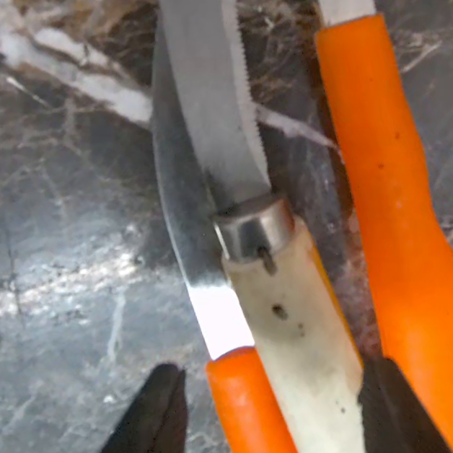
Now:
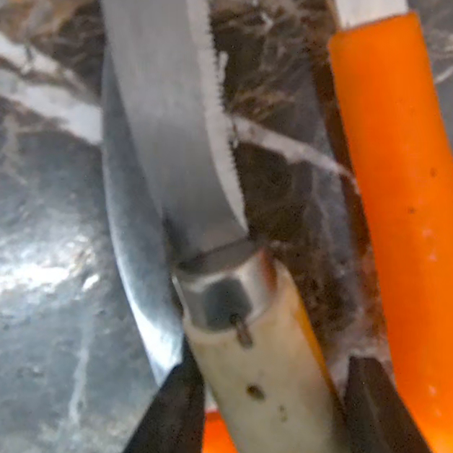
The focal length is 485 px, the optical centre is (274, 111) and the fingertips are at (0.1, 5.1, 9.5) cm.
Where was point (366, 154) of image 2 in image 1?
[345, 124]
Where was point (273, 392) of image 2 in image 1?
[293, 311]
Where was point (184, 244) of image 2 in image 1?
[222, 196]
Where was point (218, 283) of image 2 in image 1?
[249, 223]
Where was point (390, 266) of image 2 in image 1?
[367, 216]
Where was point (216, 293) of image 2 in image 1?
[247, 231]
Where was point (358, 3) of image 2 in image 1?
[336, 7]
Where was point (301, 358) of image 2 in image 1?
[314, 285]
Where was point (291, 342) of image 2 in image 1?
[306, 272]
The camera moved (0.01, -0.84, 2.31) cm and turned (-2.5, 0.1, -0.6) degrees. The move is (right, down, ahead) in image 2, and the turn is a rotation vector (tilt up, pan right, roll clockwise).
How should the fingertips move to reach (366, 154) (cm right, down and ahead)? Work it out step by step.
In image 1: (345, 124)
Lens distortion: small
Without the rotation = (345, 124) rotated by (2.5, -0.1, 0.6) degrees = (344, 104)
Shift in y = 104 - 154 = -50 px
Pixels from centre = 104 - 111 = -7 px
Depth = (focal length × move down - pixels from centre × move ahead) / shift = (485 × (-0.84) - (-7) × 2.31) / (-50) = (-407.4 - (-16.17)) / (-50) = -391.23 / (-50) = 7.8 cm
Right of the camera = (x - centre x) × depth / focal length = (366 - 274) × 7.8 / 485 = 1.5 cm
Down from the camera = (y - centre y) × depth / focal length = (154 - 111) × 7.8 / 485 = 0.7 cm
From the fingertips = (right, down, depth) - fingertips = (1.5, 0.7, 7.8) - (0.1, 5.1, 9.5) = (1.4, -4.4, -1.7) cm
Would closing now pinch that exact spot? no
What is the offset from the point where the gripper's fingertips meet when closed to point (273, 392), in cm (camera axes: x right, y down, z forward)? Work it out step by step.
In image 1: (293, 311)
Lens distortion: small
Without the rotation = (293, 311) rotated by (2.5, -0.1, 0.6) degrees = (290, 287)
Shift in y = 287 - 392 = -105 px
Pixels from centre = 287 - 111 = 176 px
Depth = (focal length × move down - pixels from centre × move ahead) / shift = (485 × (-0.84) - 176 × 2.31) / (-105) = (-407.4 - 406.56) / (-105) = -813.96 / (-105) = 7.8 cm
Right of the camera ≈ 0.0 cm
Down from the camera ≈ 4.2 cm
From the fingertips = (right, down, depth) - fingertips = (0.0, 4.2, 7.8) - (0.1, 5.1, 9.5) = (-0.1, -0.9, -1.7) cm
Would closing now pinch that exact spot? maybe
